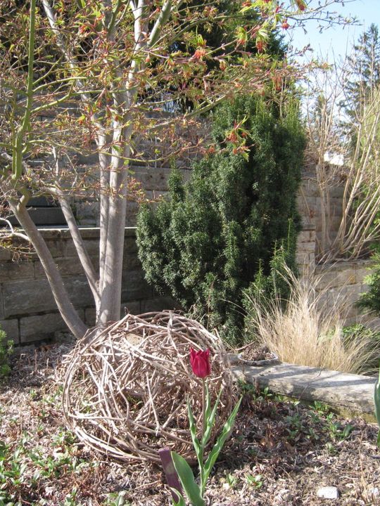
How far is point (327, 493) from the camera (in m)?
2.297
